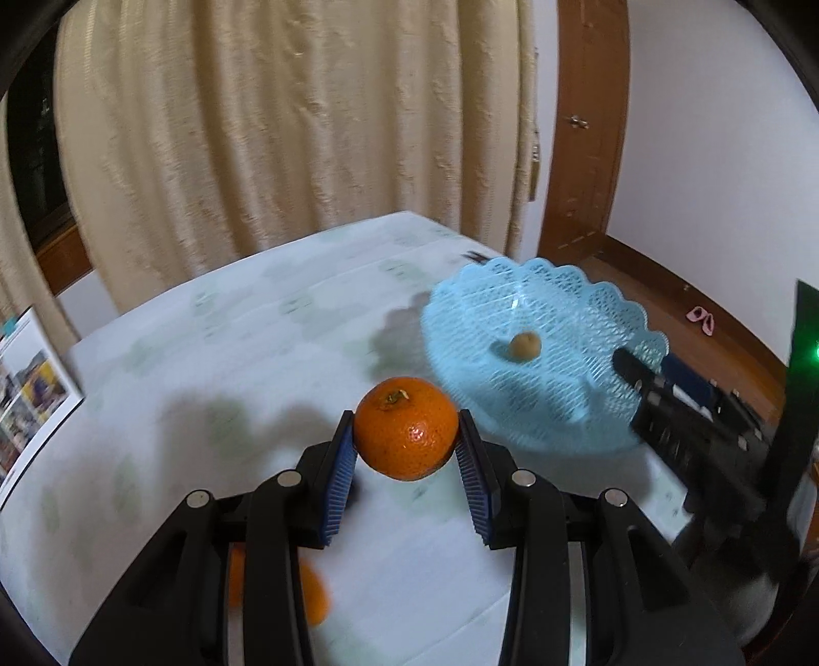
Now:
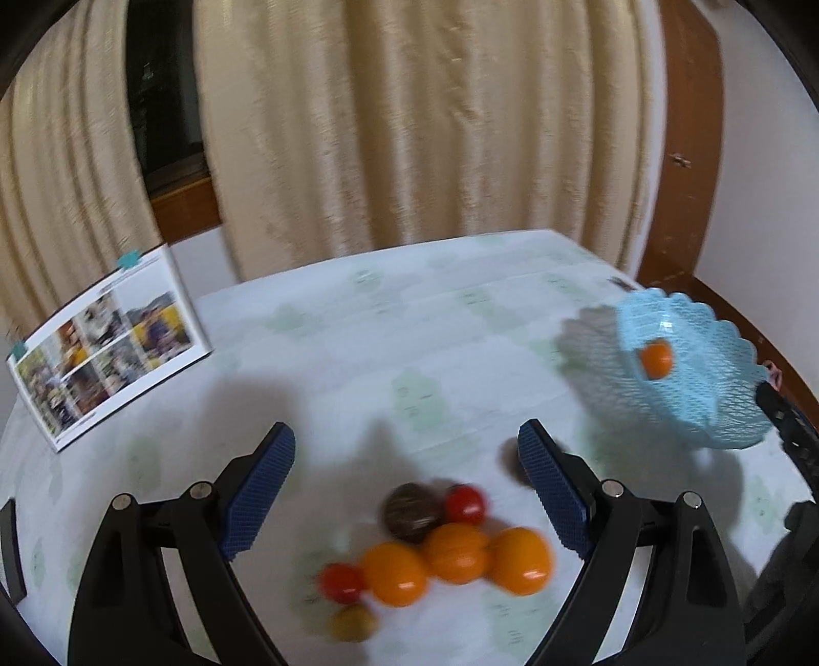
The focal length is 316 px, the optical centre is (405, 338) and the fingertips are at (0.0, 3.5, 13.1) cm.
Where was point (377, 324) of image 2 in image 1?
[204, 348]
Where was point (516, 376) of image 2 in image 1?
[318, 386]
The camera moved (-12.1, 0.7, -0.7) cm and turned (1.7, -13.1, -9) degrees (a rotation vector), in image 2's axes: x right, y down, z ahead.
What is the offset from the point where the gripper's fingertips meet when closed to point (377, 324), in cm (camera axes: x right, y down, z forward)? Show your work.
Same point in image 1: (204, 348)
Lens distortion: too large to triangulate
Estimated depth: about 34.7 cm
Right of the camera = (x - centre x) * depth / focal length = (377 - 405) * 34.7 / 316 = -3.1 cm
Down from the camera = (y - centre y) * depth / focal length = (324 - 338) * 34.7 / 316 = -1.5 cm
Offset = (right, down, depth) - fingertips = (-3.1, -1.5, 34.7) - (0.0, 3.5, 13.1) = (-3.1, -5.0, 21.6) cm
Between the fingers? no
